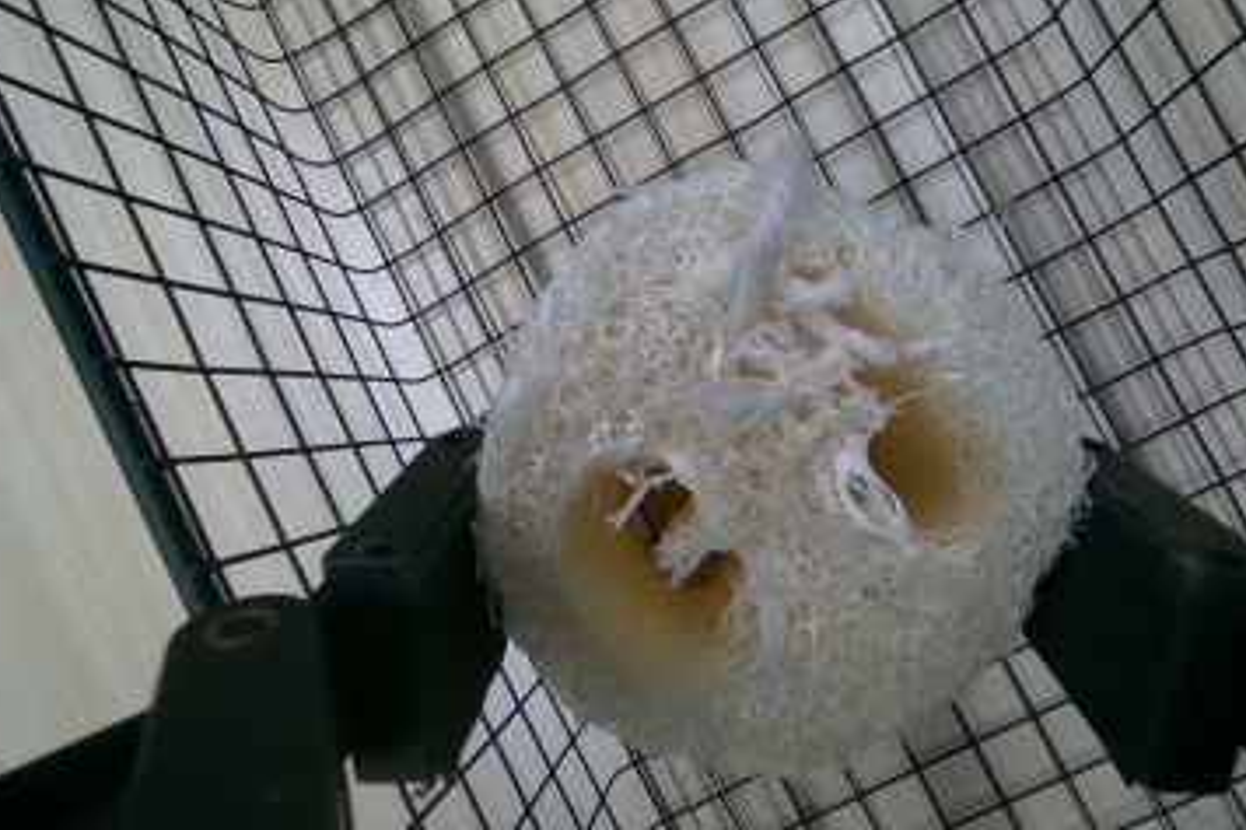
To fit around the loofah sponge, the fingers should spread 0.054 metres.
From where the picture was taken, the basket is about 0.168 metres away.
